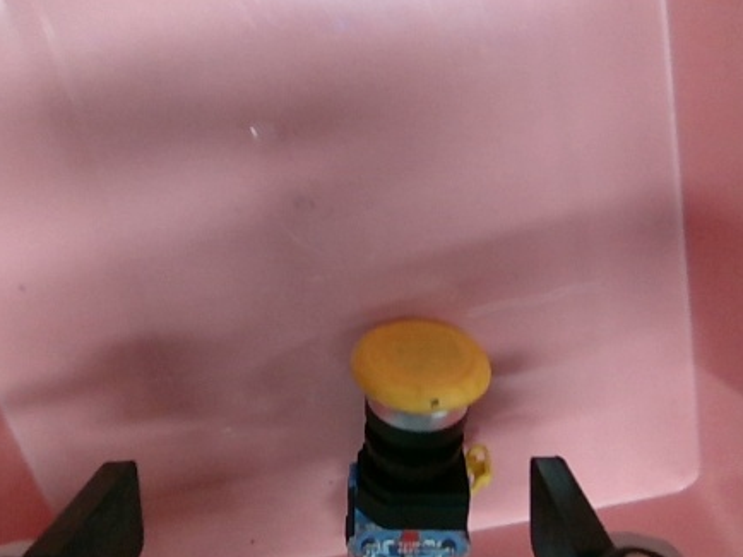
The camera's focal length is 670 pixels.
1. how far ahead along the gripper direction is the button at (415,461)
0.025 m or so.
